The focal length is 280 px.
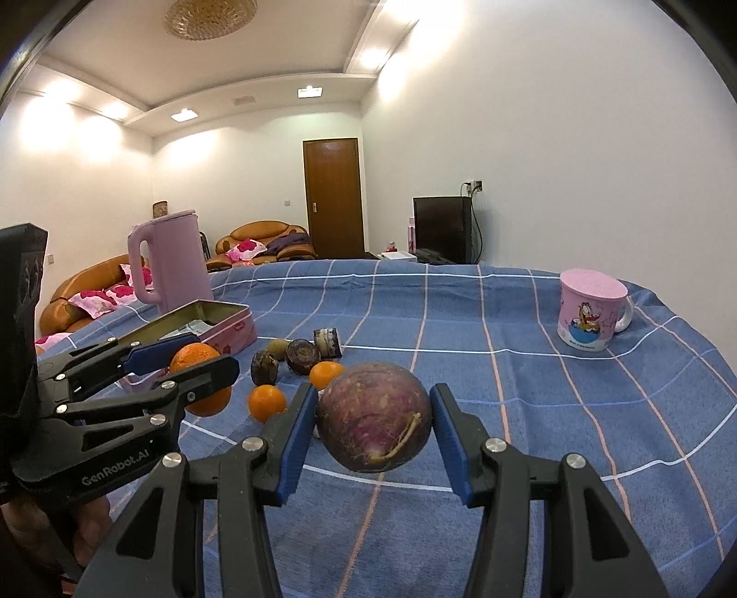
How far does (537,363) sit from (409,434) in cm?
25.3

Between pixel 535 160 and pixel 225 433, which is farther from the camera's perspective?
pixel 535 160

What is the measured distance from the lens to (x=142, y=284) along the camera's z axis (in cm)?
41.4

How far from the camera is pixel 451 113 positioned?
1.578m

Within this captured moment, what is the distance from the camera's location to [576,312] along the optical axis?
288 millimetres

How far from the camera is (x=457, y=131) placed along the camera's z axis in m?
1.586

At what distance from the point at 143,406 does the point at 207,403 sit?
0.176 ft

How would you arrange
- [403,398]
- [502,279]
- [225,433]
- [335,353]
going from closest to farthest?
[403,398]
[225,433]
[335,353]
[502,279]

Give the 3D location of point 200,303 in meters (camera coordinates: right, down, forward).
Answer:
(-0.295, -0.023, 0.422)

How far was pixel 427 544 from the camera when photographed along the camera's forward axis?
0.118 meters

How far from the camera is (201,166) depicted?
3.431 metres

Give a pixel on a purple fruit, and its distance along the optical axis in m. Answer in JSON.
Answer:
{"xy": [374, 417], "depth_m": 0.094}

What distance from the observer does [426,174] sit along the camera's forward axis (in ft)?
7.195

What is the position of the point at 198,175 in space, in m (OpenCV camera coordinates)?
(-2.759, -2.252, 3.466)

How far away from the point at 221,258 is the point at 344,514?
3.856m

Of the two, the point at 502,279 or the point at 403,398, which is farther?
the point at 502,279

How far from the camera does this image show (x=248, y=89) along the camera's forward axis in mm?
2617

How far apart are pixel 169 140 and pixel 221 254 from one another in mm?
2401
